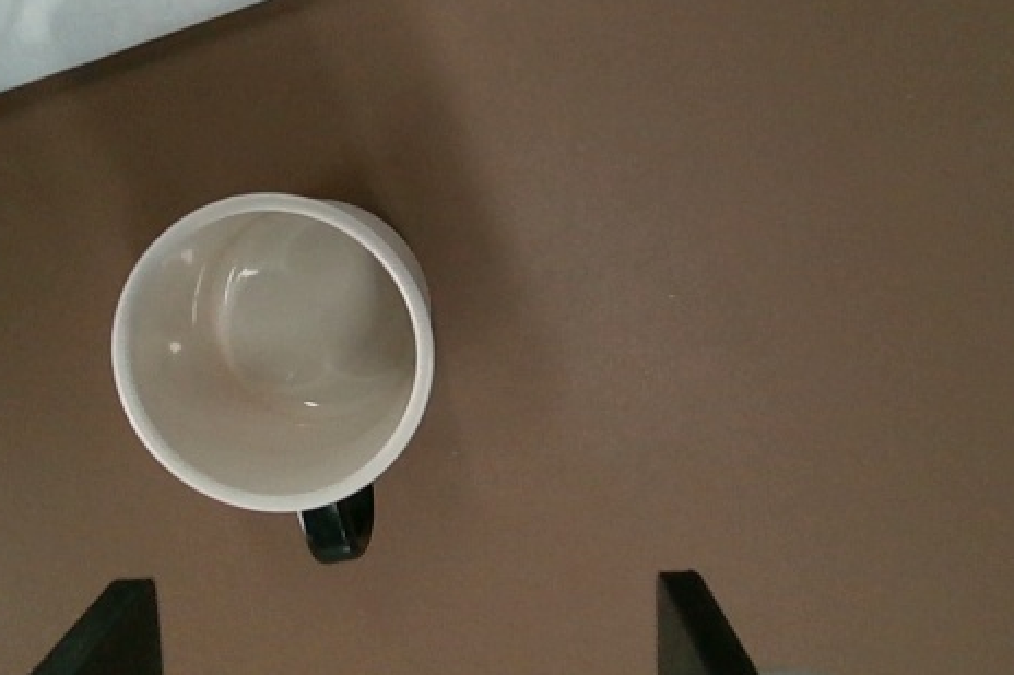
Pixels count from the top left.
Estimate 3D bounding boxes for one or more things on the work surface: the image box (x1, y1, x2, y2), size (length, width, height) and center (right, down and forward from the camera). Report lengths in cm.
- white mug: [111, 194, 435, 561]; [10.5, 9.7, 8.4]; [-7.3, 0.1, 28.8] cm

